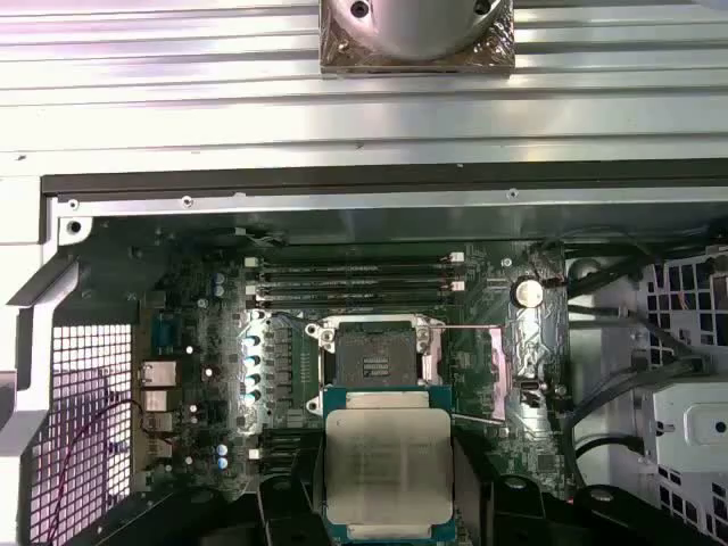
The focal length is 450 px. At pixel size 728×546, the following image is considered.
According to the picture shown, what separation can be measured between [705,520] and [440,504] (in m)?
0.247

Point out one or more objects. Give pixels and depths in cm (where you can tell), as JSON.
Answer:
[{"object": "thin lever wire", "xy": [470, 327]}, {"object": "cpu cover", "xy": [503, 367], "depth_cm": 33.1}]

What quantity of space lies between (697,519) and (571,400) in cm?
10.1

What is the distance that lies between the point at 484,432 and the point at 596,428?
0.090 meters

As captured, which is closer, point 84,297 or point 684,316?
point 84,297

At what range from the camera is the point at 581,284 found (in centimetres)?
34.2

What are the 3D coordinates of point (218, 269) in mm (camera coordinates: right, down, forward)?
(-107, -7, 340)

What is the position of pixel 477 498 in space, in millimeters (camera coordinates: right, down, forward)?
(31, 58, 118)

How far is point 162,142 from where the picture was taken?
0.372 m

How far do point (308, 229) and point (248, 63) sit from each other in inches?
6.82

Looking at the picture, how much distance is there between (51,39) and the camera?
378mm

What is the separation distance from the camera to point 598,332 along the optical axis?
1.133ft

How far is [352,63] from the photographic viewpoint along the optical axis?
0.367 metres

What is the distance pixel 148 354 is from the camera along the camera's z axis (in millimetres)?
320

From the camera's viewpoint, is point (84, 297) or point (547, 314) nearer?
point (84, 297)

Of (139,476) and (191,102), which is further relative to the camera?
(191,102)

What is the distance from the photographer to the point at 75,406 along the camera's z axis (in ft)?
0.792

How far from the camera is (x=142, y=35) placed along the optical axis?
37.9 cm
